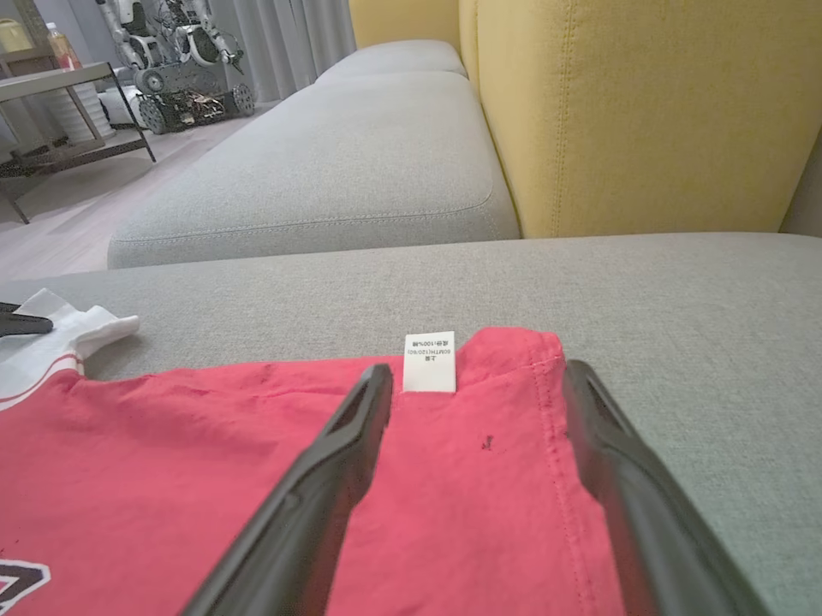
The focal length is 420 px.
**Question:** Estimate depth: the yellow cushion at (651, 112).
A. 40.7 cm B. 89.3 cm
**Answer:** A.

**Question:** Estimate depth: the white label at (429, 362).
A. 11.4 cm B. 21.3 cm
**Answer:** B.

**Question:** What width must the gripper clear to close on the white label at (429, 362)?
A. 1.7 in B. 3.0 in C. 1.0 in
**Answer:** C.

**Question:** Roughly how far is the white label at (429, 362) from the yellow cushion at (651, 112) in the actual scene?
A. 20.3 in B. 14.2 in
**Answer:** B.

